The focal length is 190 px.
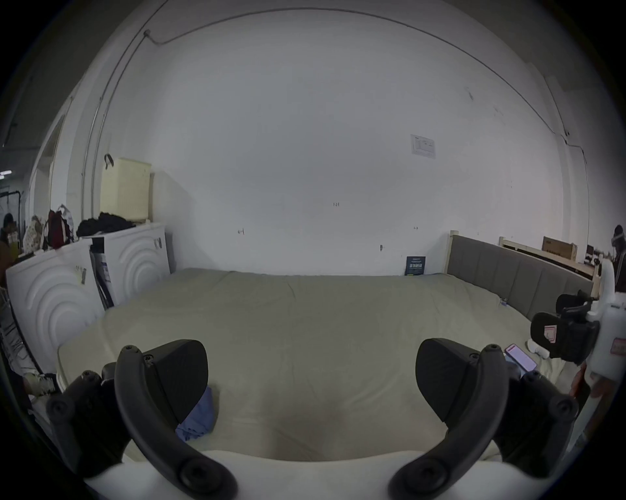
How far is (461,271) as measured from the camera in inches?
40.53

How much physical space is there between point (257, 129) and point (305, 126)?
1.109 ft

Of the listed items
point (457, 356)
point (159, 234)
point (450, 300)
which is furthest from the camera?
point (159, 234)

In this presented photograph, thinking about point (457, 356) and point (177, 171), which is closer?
point (457, 356)

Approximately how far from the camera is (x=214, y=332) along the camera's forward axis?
0.548m

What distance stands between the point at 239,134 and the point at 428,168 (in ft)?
4.615

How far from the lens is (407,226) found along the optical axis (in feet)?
4.025

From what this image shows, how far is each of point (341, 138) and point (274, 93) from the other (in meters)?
0.627

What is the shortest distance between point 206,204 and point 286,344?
3.734 feet

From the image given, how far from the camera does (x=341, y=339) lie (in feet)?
1.871

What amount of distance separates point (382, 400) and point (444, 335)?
0.384 meters

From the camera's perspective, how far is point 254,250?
1.252 m

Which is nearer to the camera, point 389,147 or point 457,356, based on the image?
point 457,356

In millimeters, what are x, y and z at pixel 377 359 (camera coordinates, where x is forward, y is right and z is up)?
(471, 193, -326)

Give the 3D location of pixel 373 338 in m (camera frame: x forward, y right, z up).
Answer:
(0.572, 0.208, -0.301)

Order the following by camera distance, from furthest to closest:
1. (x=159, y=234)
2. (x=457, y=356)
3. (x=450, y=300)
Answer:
1. (x=159, y=234)
2. (x=450, y=300)
3. (x=457, y=356)

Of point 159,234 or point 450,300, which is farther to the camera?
point 159,234

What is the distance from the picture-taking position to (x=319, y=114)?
1058 mm

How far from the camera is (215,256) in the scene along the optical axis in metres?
1.259

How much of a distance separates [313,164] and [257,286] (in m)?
0.842

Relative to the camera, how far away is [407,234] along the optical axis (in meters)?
1.239

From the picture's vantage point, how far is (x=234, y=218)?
120.5 centimetres

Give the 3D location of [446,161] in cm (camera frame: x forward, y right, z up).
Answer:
(111.2, 105.5, 70.7)
